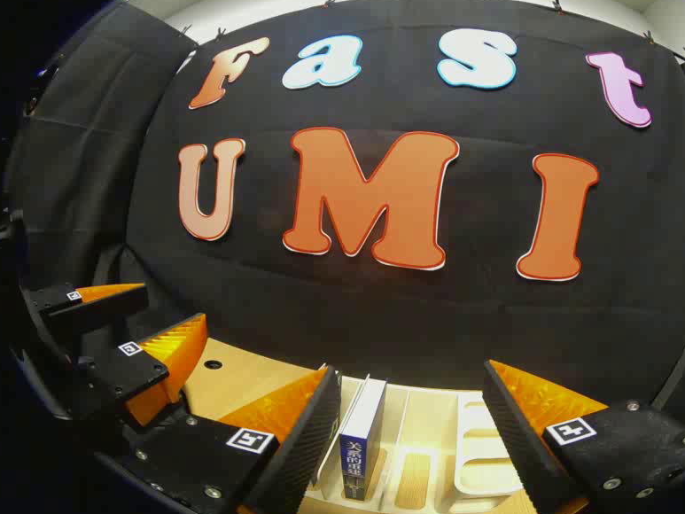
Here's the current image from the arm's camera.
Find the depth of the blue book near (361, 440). It's 9.1 inches away.
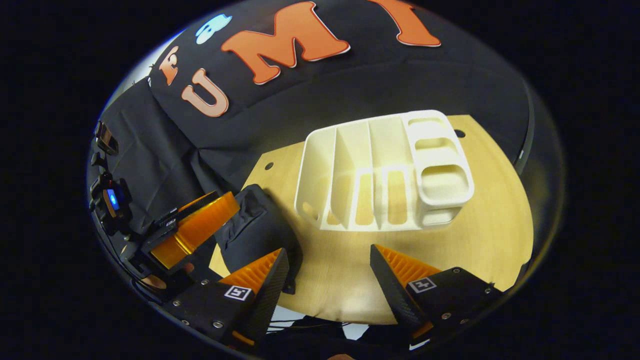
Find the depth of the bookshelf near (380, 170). It's 15.8 inches away.
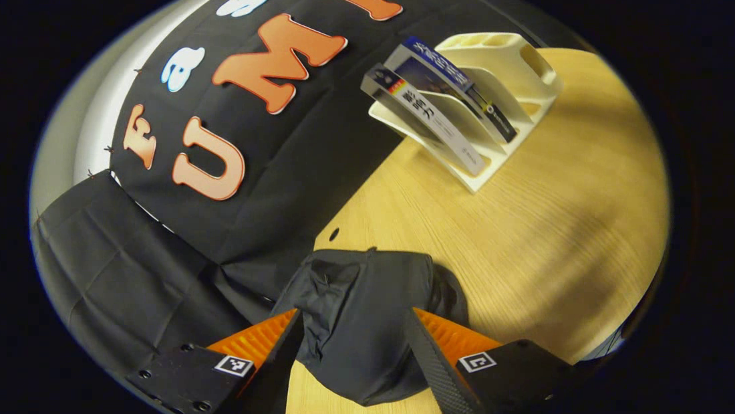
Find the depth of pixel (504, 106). It's 10.2 inches away.
